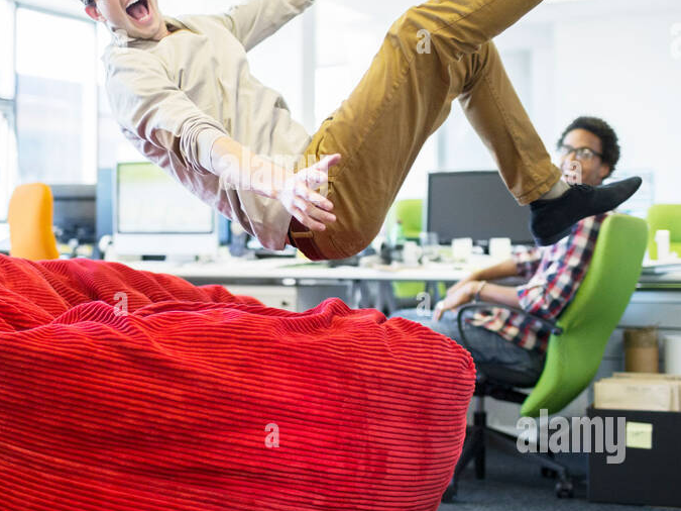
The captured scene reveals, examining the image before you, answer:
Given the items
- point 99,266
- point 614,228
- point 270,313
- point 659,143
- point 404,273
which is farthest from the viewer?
point 659,143

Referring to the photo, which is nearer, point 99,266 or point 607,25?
point 99,266

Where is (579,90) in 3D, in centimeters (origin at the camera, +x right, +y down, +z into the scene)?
(260, -180, 1148)

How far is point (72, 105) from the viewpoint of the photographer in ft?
35.9

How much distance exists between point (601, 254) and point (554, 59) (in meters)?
8.75

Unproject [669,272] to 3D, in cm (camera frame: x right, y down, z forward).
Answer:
(124, 6, 404)

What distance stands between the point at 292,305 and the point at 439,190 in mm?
983

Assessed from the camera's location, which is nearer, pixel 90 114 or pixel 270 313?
pixel 270 313

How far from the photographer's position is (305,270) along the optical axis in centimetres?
488

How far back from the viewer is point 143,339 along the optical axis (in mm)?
1732

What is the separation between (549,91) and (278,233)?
10.2 metres

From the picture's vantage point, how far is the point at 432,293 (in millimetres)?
6120

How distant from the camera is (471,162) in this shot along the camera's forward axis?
13393mm

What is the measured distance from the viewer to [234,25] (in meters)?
2.66

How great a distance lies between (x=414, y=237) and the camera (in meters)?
6.88

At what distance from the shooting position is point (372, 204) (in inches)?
90.3

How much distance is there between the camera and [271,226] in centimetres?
223

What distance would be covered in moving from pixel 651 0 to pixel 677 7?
524 millimetres

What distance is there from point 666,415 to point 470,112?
157 centimetres

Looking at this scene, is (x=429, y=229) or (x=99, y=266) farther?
(x=429, y=229)

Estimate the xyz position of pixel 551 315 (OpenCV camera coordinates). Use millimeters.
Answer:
(701, 199, 3530)

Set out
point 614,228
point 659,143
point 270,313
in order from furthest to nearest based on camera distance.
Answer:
point 659,143 > point 614,228 > point 270,313

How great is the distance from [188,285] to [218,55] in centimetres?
73
